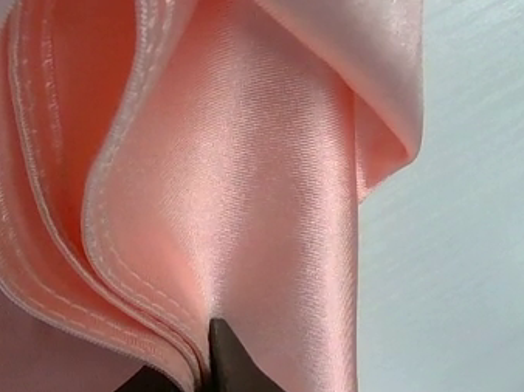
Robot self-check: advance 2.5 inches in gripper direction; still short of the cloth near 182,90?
no
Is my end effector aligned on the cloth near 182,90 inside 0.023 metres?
no
